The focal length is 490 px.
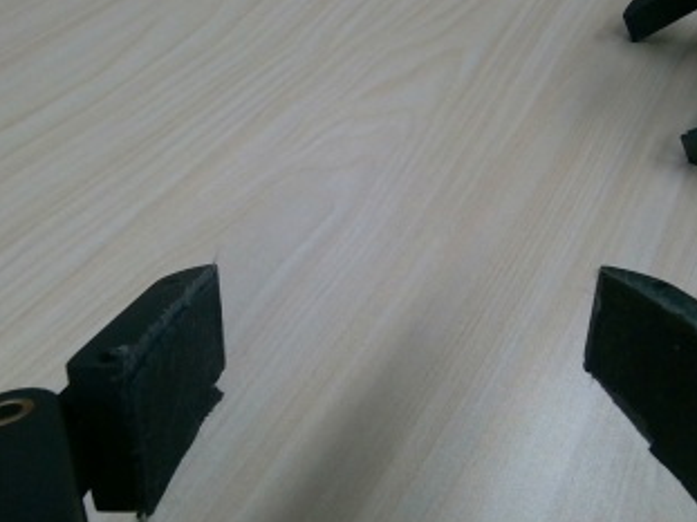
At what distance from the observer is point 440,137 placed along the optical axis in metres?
0.229

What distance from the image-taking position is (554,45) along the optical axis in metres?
0.271

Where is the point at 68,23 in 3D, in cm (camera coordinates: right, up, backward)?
(-14.3, 12.2, -25.2)

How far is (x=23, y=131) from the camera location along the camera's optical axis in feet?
0.703

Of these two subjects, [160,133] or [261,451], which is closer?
[261,451]

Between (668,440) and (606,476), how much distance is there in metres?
0.102

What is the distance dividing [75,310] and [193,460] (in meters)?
0.070

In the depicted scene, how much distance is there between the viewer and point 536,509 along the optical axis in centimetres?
15.2

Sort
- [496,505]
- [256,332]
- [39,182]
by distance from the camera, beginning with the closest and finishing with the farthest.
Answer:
[496,505] < [256,332] < [39,182]

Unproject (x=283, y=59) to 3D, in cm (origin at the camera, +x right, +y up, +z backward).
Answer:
(-3.3, 10.3, -25.0)

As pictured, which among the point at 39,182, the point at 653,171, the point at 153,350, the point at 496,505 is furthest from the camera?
the point at 653,171

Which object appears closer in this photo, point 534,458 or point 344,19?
point 534,458

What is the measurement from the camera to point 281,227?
7.80 inches

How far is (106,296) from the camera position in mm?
179

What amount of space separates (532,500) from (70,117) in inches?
9.47

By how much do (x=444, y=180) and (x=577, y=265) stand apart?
6.7 cm

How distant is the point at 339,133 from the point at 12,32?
0.173 m

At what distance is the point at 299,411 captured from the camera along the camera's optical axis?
0.534 ft

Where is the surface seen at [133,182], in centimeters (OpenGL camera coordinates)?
(-8.9, 3.3, -20.5)

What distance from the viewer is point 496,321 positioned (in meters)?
0.184

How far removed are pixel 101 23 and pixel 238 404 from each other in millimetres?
214

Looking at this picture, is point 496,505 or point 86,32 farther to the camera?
point 86,32

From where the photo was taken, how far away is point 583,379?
0.571ft
